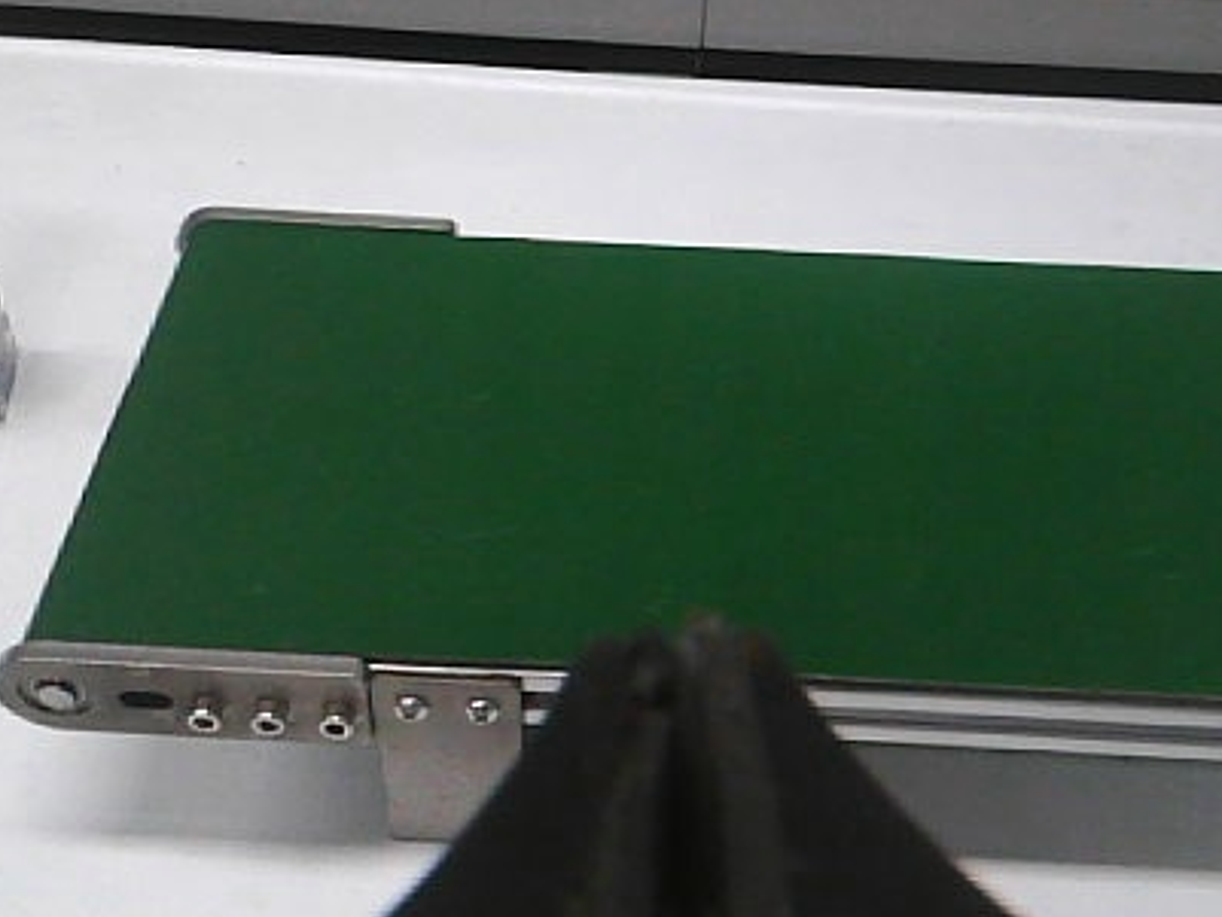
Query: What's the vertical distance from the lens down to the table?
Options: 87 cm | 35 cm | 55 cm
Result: 35 cm
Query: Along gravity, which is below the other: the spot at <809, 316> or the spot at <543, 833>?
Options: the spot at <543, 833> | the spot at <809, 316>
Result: the spot at <809, 316>
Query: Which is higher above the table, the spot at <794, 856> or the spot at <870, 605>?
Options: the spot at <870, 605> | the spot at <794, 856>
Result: the spot at <794, 856>
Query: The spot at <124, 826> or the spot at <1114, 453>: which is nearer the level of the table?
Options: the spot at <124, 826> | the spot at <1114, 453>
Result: the spot at <124, 826>
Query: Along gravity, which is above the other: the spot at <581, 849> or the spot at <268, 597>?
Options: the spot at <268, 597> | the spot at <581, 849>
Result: the spot at <581, 849>
